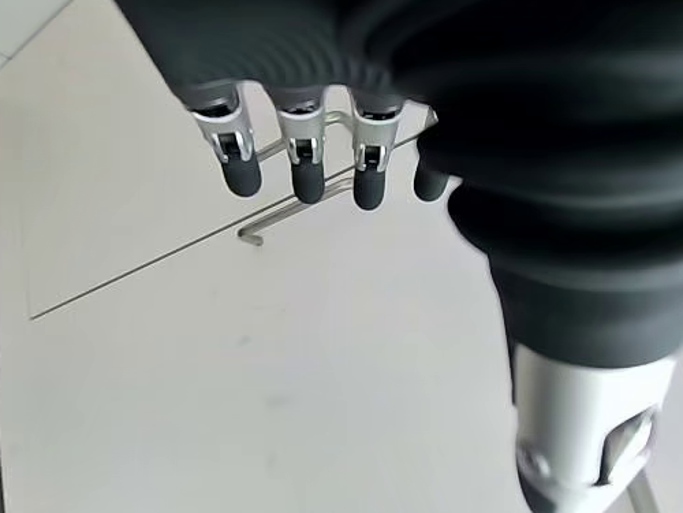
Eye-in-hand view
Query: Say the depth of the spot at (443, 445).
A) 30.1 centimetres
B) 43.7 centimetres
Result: A
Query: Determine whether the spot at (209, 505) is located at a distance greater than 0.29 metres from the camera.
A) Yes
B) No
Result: A
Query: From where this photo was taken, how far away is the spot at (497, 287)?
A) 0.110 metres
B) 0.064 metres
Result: B
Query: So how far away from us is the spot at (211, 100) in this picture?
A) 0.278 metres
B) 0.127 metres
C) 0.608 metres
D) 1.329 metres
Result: B
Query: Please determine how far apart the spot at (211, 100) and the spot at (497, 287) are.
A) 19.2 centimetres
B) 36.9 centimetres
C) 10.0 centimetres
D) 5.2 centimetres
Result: C
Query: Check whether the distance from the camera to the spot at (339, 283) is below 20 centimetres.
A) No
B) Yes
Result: A
